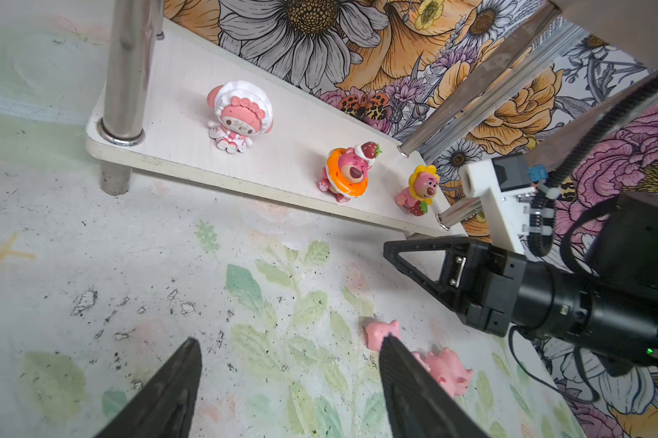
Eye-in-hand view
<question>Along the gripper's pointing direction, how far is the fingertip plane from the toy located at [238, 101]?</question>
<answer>Around 16.4 cm forward.</answer>
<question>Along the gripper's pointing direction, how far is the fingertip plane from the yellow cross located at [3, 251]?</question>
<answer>Around 8.6 cm forward.</answer>
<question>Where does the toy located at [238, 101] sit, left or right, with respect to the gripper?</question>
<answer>That's left.</answer>
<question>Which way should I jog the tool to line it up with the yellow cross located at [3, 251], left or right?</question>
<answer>Left for the yellow cross located at [3, 251].</answer>
